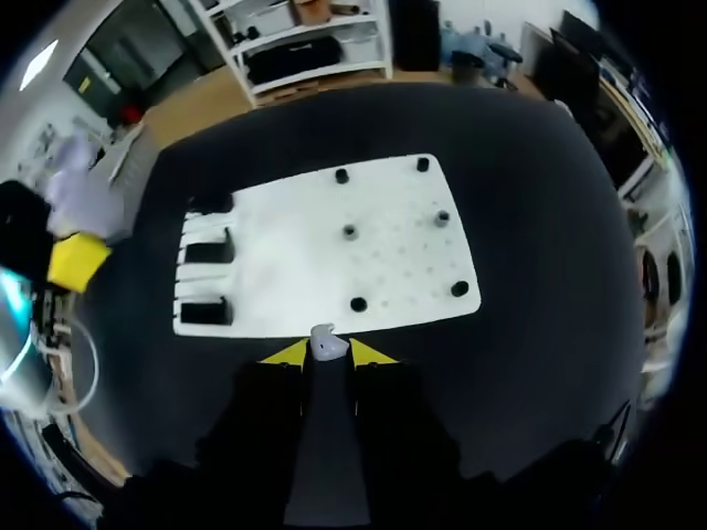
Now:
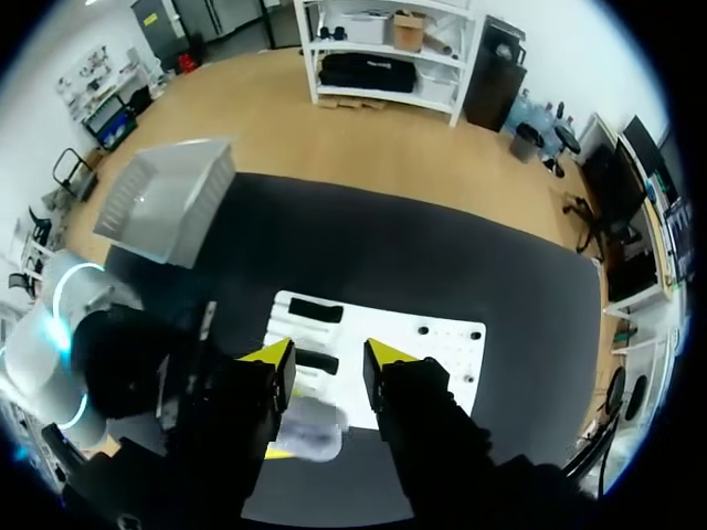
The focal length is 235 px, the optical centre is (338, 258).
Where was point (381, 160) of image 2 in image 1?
hidden
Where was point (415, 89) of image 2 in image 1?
[342, 58]
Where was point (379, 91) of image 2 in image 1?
[308, 71]
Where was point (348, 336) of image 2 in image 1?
[253, 217]
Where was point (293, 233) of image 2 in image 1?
[202, 161]
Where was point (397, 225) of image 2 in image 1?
[296, 112]
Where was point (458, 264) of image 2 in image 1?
[373, 115]
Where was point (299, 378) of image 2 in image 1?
[210, 287]
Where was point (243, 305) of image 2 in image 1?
[163, 239]
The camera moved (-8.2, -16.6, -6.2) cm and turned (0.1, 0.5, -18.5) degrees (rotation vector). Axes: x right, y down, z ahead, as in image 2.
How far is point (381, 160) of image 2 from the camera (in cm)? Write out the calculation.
Same point in image 1: hidden, so can't triangulate
Depth ≈ 135.9 cm
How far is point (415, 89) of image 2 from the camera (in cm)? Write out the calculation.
Same point in image 1: (342, 58)
Lens distortion: too large to triangulate
Depth ≈ 142.2 cm
